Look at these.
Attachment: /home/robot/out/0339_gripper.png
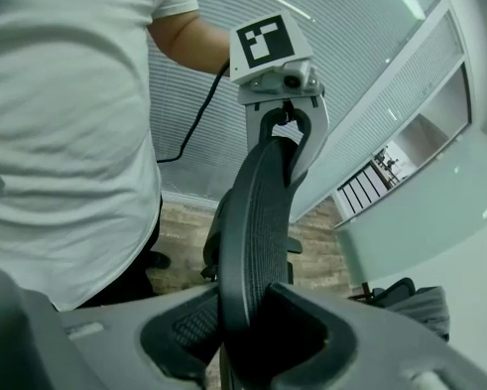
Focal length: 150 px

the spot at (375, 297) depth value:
70.1 cm
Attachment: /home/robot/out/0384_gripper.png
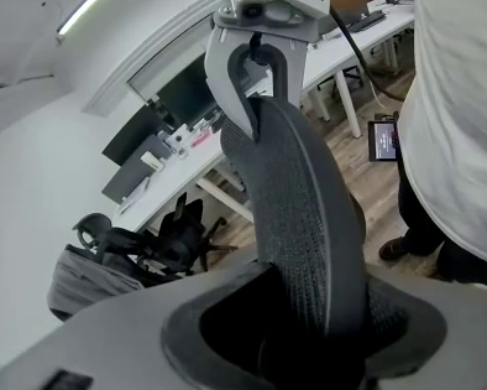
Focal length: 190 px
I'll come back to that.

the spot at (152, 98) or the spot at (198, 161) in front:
the spot at (198, 161)
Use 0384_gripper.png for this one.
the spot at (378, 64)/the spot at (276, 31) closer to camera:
the spot at (276, 31)
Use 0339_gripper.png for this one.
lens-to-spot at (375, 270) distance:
151.9 cm
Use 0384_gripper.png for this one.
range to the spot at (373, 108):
159.1 cm
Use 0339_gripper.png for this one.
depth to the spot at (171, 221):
132.4 cm
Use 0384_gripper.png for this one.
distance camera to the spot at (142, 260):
142.3 cm
